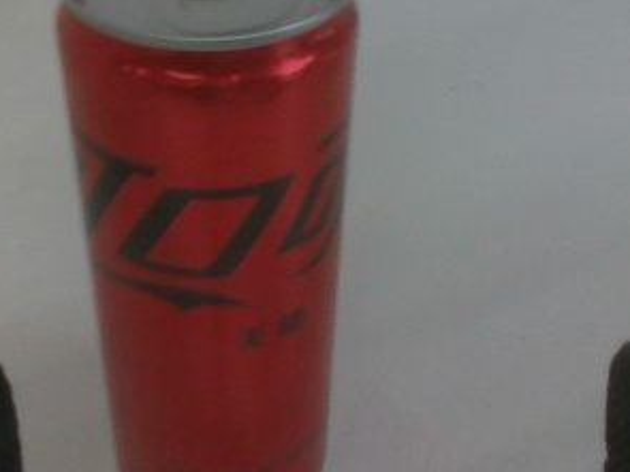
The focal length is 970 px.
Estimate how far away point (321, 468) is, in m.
0.265
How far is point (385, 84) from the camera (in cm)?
43.6
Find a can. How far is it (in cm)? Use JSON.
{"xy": [206, 223], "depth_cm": 18.0}
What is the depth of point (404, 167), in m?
0.382
